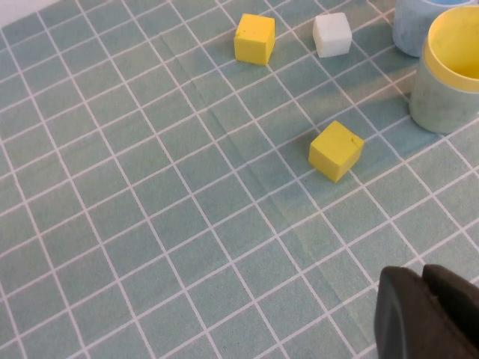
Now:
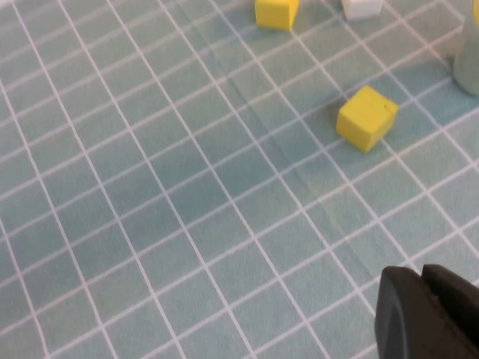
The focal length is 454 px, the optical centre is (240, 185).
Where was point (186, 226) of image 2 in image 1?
[167, 251]
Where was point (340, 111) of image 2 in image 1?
[312, 143]
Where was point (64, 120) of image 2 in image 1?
[50, 147]
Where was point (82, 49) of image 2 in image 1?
[69, 78]
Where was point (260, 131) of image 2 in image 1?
[238, 160]
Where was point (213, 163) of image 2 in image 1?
[194, 190]
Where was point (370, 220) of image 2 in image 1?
[338, 246]
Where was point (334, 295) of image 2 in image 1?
[306, 317]
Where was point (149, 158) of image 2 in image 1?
[132, 185]
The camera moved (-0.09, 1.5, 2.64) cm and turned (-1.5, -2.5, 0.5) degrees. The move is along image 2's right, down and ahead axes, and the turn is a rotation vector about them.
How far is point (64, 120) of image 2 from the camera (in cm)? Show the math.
Same point in image 1: (50, 147)
Lens distortion: small
Corrected for the turn = (50, 147) rotated by (1.5, 2.5, -0.5) degrees = (72, 137)
Shift in y = 137 - 120 = 17 px
Pixels from centre = 137 - 185 = -48 px
Depth = (focal length * move down - pixels from centre * move ahead) / shift = (454 * 1.5 - (-48) * 2.64) / 17 = (681 - (-126.72)) / 17 = 807.72 / 17 = 47.5 cm
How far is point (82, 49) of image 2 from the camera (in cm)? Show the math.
Same point in image 1: (69, 78)
Lens distortion: small
Corrected for the turn = (69, 78) rotated by (1.5, 2.5, -0.5) degrees = (89, 69)
Shift in y = 69 - 49 = 20 px
Pixels from centre = 69 - 185 = -116 px
Depth = (focal length * move down - pixels from centre * move ahead) / shift = (454 * 1.5 - (-116) * 2.64) / 20 = (681 - (-306.24)) / 20 = 987.24 / 20 = 49.4 cm
